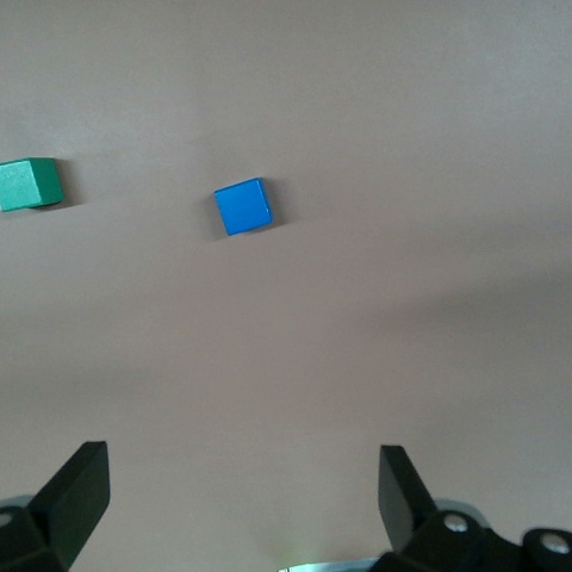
Turn the picture a quarter turn clockwise: would the blue block at (243,203) be above or below the green cube at (26,184)?
Below
If you cut out the blue block at (243,203) and the green cube at (26,184) and pasted them in a row reversing their left-to-right order, which would be leftmost, the green cube at (26,184) or the blue block at (243,203)?
The blue block
